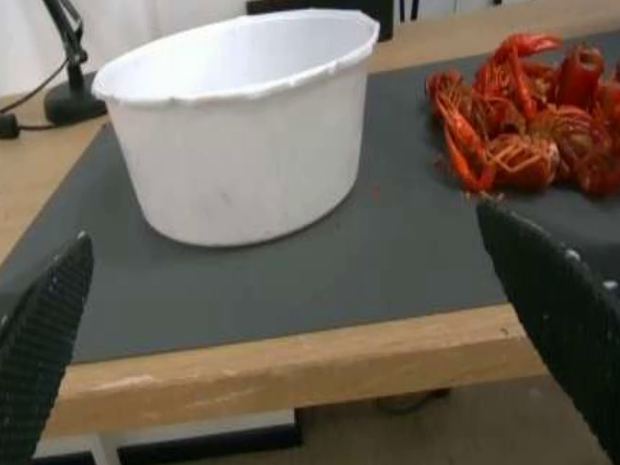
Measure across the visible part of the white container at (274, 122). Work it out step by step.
Actual size ≈ 17.3 cm
Edges: (126, 160), (363, 101)
Apparent size = √((363 - 126)² + (160 - 101)²) = 244 px
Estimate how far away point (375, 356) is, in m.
0.250
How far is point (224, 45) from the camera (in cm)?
47.7
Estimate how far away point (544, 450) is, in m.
1.042
